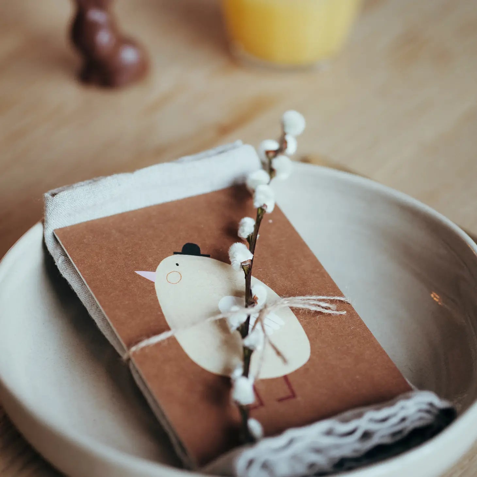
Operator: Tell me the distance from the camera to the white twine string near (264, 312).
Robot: 0.38 meters, roughly.
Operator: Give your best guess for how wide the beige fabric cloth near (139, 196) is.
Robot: 0.11 meters, roughly.
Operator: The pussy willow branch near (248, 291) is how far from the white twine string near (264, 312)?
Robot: Somewhere around 0.02 meters.
